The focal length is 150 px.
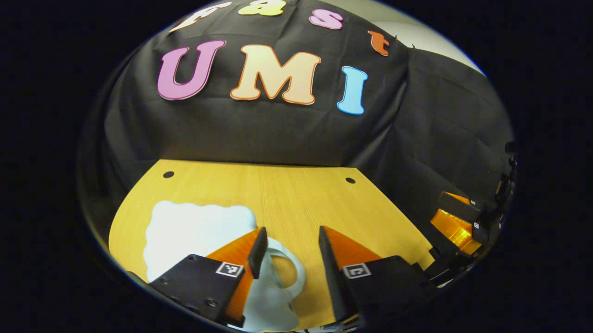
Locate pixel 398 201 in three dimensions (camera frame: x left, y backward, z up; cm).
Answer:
(-65.3, -75.9, -24.1)

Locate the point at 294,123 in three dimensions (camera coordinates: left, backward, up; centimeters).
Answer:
(0.3, -60.9, 22.1)

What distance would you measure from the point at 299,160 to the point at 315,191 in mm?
231

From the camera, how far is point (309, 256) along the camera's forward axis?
0.307 metres

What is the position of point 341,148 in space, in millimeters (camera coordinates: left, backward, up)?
(-242, -747, 122)

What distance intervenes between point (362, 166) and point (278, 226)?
0.702 meters

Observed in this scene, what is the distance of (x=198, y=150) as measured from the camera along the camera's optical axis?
0.574 m

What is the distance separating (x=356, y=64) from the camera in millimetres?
472

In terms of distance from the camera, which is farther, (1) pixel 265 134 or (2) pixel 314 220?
(1) pixel 265 134

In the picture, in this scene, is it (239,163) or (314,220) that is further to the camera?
(239,163)

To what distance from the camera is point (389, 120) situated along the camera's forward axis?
0.698 m

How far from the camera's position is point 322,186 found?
601 mm

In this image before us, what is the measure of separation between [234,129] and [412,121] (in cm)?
95.1

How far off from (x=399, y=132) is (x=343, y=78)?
20.48 inches

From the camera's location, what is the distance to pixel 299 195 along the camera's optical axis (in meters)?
0.522

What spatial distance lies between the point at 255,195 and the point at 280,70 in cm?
53.9

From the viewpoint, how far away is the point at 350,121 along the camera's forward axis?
658 mm

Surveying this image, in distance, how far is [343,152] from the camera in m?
0.768

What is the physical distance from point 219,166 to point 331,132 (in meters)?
0.546

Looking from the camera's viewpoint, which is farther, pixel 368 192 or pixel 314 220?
pixel 368 192

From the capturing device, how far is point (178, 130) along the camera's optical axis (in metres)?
0.483
